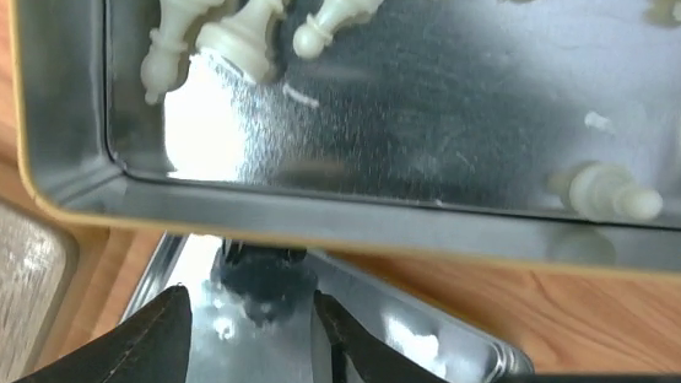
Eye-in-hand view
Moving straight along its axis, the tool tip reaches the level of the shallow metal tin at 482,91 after 4.1 cm.
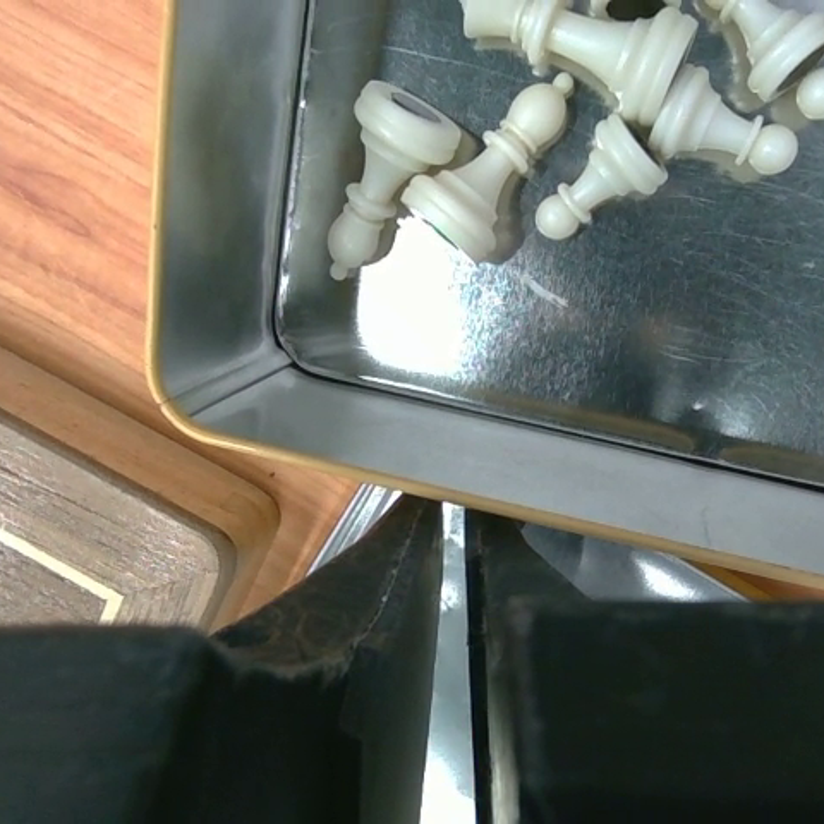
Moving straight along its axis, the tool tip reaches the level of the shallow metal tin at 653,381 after 1.8 cm.
